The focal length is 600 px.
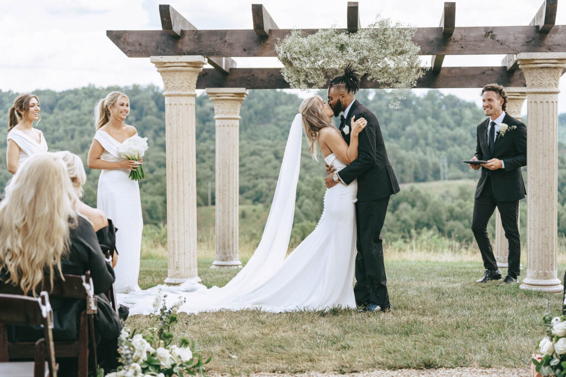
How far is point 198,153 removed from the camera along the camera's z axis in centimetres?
3484

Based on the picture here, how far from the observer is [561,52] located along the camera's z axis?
22.1 ft

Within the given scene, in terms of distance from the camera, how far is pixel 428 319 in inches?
215

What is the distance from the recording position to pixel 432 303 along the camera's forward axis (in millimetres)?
6215

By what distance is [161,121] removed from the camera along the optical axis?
34250 mm

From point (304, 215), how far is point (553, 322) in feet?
104

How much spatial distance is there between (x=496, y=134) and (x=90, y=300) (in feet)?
19.7

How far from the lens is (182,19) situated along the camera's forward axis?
7211 mm

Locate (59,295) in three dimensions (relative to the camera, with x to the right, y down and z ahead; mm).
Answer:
(-1118, 536, 3021)

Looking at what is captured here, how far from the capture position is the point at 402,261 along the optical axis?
12.3m

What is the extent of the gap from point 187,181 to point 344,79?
2.44 meters

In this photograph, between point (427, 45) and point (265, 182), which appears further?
point (265, 182)

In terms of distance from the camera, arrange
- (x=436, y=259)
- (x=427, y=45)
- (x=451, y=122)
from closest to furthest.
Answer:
(x=427, y=45)
(x=436, y=259)
(x=451, y=122)

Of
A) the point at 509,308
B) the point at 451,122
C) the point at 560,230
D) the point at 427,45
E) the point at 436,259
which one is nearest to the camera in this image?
the point at 509,308

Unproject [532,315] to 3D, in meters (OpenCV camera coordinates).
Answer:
(2.28, 1.16, 5.53)

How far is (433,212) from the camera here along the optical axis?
34.9 m

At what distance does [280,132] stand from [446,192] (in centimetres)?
1175

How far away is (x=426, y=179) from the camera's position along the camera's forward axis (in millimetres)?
40188

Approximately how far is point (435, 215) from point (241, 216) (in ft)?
37.8

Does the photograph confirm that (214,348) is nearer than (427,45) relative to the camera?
Yes

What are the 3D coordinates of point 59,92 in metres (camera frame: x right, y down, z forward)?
(-12.30, -5.30, 33.31)

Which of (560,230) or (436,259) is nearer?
(436,259)

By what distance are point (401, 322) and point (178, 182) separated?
10.9 feet
